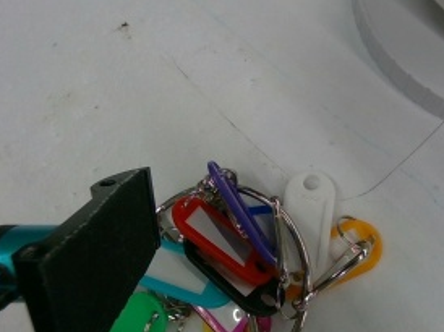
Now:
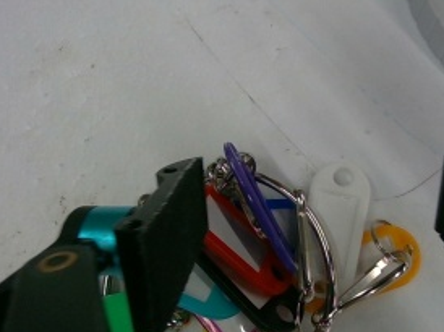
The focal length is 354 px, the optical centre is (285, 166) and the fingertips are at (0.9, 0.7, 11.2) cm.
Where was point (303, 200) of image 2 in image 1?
[278, 204]
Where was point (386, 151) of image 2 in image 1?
[348, 158]
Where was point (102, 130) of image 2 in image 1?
[108, 160]
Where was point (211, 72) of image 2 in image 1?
[197, 103]
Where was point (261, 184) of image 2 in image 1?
[243, 194]
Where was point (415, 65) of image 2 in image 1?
[368, 83]
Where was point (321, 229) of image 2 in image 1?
[295, 228]
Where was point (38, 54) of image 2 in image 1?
[49, 101]
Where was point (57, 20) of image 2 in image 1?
[64, 71]
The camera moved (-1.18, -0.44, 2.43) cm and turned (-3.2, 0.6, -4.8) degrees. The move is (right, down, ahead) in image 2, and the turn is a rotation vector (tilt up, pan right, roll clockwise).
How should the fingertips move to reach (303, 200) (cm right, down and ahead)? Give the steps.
Same point in image 1: (278, 204)
Lens distortion: small
Corrected for the turn = (278, 204) rotated by (3.2, -0.6, 4.8) degrees = (272, 183)
Shift in x = 272 - 303 = -31 px
Pixels from centre = 272 - 285 = -13 px
Depth = (focal length · move right - pixels from centre · move ahead) / shift = (354 · (-1.18) - (-13) · 2.43) / (-31) = (-417.72 - (-31.59)) / (-31) = -386.13 / (-31) = 12.5 cm
Right of the camera = (x - centre x) · depth / focal length = (303 - 285) · 12.5 / 354 = 0.6 cm
Down from the camera = (y - centre y) · depth / focal length = (200 - 166) · 12.5 / 354 = 1.2 cm
Offset = (right, down, depth) - fingertips = (0.6, 1.2, 12.5) - (0.9, 0.7, 11.2) = (-0.3, 0.5, 1.3) cm
Is that point where the fingertips would close? maybe
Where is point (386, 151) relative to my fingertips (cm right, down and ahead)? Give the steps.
Same point in image 1: (348, 158)
Lens distortion: small
Corrected for the turn = (348, 158) rotated by (3.2, -0.6, 4.8) degrees = (346, 143)
Shift in x = 346 - 386 = -40 px
Pixels from centre = 346 - 285 = 61 px
Depth = (focal length · move right - pixels from centre · move ahead) / shift = (354 · (-1.18) - 61 · 2.43) / (-40) = (-417.72 - 148.23) / (-40) = -565.95 / (-40) = 14.1 cm
Right of the camera = (x - centre x) · depth / focal length = (386 - 285) · 14.1 / 354 = 4.0 cm
Down from the camera = (y - centre y) · depth / focal length = (151 - 166) · 14.1 / 354 = -0.6 cm
Offset = (right, down, depth) - fingertips = (4.0, -0.6, 14.1) - (0.9, 0.7, 11.2) = (3.1, -1.3, 2.9) cm
Is that point where the fingertips would close? no
